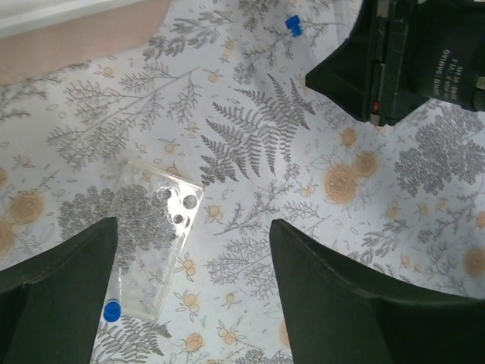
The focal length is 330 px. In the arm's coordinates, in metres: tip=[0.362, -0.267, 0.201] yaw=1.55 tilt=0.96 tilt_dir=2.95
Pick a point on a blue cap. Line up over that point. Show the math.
Blue cap: pixel (111, 309)
Spot straight below the gripper: (151, 212)
Gap right in the image ~ -0.037 m
Gap up in the image ~ -0.069 m
Image right, in the arm's axes = (cos(yaw), sin(yaw)) = (cos(1.55), sin(1.55)) = (0.021, 1.000)
Image up, in the arm's axes = (-sin(yaw), cos(yaw)) = (-1.000, 0.021)
Move = gap right * image right + gap up * image up = -0.037 * (0.021, 1.000) + (-0.069) * (-1.000, 0.021) = (0.068, -0.038) m
New position = tip + move = (0.362, -0.267) + (0.068, -0.038) = (0.430, -0.305) m
Distance to move = sqrt(0.068**2 + (-0.038)**2) = 0.078 m
Lined up before the move (within 0.02 m)? 0.078 >= 0.02, so no
